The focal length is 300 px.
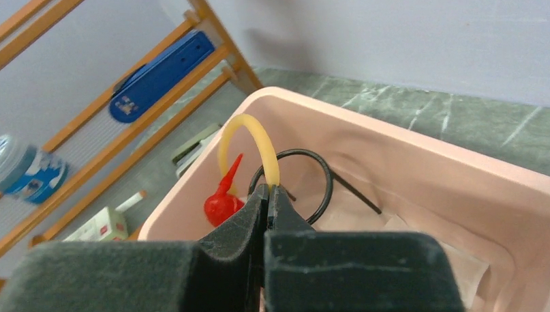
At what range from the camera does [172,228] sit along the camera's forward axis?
300mm

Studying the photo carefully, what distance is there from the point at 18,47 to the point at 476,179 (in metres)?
0.39

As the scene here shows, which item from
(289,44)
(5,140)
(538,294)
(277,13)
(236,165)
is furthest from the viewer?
(289,44)

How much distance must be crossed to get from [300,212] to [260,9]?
0.32m

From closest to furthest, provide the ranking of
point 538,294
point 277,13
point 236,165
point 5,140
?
1. point 538,294
2. point 236,165
3. point 5,140
4. point 277,13

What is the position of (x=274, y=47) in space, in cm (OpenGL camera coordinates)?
(-0.1, 19.2, -52.4)

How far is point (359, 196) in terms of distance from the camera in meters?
0.30

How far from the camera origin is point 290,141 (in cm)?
36.7

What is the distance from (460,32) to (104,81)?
601mm

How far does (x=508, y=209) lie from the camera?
0.20m

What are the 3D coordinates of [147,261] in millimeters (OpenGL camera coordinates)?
(-14, -12, -33)

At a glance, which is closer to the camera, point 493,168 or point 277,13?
point 493,168

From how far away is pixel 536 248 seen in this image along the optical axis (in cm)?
19.5

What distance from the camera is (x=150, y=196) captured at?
1.699 ft

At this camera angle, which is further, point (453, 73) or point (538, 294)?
point (453, 73)

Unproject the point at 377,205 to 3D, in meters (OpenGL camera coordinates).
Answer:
(0.121, -0.059, -0.344)

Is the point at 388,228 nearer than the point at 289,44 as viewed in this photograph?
Yes

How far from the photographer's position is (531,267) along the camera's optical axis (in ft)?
0.67

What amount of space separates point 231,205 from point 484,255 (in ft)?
0.78

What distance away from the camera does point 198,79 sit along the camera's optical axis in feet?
1.22

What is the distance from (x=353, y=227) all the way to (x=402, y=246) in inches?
13.06

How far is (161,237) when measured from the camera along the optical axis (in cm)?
29.5

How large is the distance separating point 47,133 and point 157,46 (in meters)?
0.28
